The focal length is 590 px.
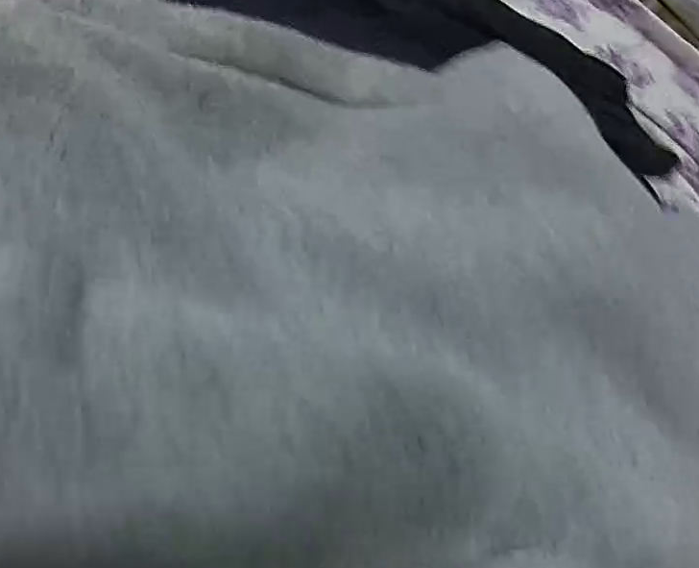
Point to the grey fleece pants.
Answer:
(196, 330)

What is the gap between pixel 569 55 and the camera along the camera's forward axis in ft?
0.92

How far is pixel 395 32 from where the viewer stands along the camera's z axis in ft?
0.74

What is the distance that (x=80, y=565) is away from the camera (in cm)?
6.2

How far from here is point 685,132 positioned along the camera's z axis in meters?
0.41

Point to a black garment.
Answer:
(378,12)
